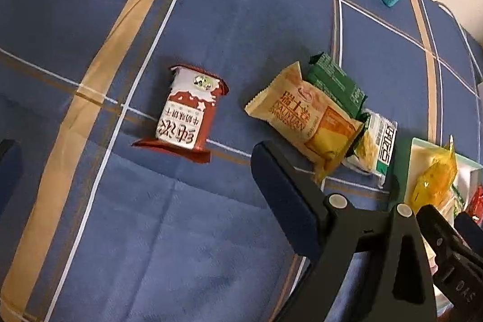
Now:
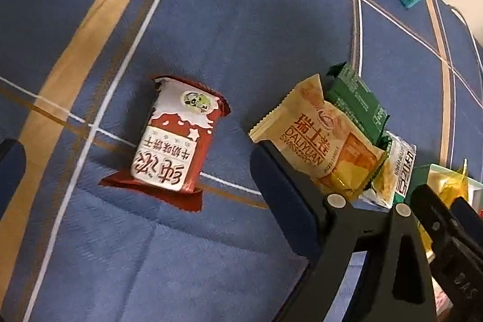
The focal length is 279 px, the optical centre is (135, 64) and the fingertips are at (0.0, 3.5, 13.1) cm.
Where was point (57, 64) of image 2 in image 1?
[94, 60]
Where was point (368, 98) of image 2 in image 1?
[345, 80]
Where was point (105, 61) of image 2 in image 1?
[132, 57]
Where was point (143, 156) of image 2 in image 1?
[164, 123]
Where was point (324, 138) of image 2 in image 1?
[304, 109]
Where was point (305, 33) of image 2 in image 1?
[290, 30]
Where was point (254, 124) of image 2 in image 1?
[248, 101]
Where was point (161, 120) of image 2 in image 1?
[177, 96]
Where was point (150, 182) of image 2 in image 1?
[170, 141]
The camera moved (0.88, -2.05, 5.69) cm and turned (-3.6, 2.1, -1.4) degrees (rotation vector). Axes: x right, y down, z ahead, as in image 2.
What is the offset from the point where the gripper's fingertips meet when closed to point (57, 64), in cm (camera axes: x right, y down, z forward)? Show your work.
Same point in image 1: (94, 60)
Lens distortion: too large to triangulate
Estimated depth ≈ 19.2 cm
Right of the camera ≈ -5.6 cm
Down from the camera ≈ 0.0 cm
Offset = (right, down, depth) − fingertips = (-5.6, 0.0, 19.2) − (0.0, 3.5, 13.1) = (-5.6, -3.5, 6.1) cm
Between the fingers? no
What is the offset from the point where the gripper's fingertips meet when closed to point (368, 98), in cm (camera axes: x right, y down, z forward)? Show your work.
Same point in image 1: (345, 80)
Lens distortion: too large to triangulate
Estimated depth ≈ 16.1 cm
Right of the camera ≈ 18.4 cm
Down from the camera ≈ 2.7 cm
Offset = (right, down, depth) − fingertips = (18.4, 2.7, 16.1) − (0.0, 3.5, 13.1) = (18.4, -0.8, 3.0) cm
Between the fingers? no
